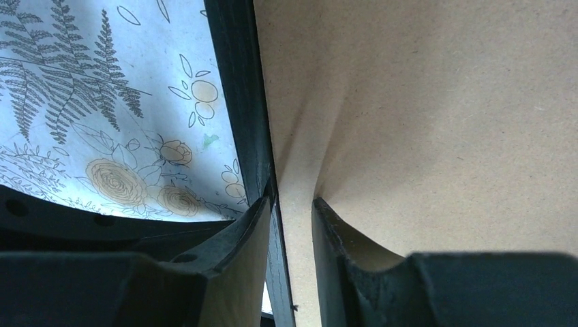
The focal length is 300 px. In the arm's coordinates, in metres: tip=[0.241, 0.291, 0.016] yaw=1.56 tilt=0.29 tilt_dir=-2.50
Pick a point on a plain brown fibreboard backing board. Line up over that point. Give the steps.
Plain brown fibreboard backing board: pixel (422, 102)
Going straight down, the gripper lands at: (291, 196)
Gap right in the picture ≈ 0.051 m
Gap up in the picture ≈ 0.058 m
Picture right, in the arm's axes = (cos(yaw), sin(yaw)) = (cos(1.56), sin(1.56)) = (0.011, 1.000)
Picture up, in the arm's axes = (-sin(yaw), cos(yaw)) = (-1.000, 0.011)
Move = gap right × picture right + gap up × picture up = 0.051 × (0.011, 1.000) + 0.058 × (-1.000, 0.011) = (-0.057, 0.052) m
Target = tip + move = (0.241, 0.291) + (-0.057, 0.052) = (0.184, 0.343) m
Length of the move = √((-0.057)² + 0.052²) = 0.077 m
Lined up before moving (within 0.02 m)? 0.077 ≥ 0.02, so no
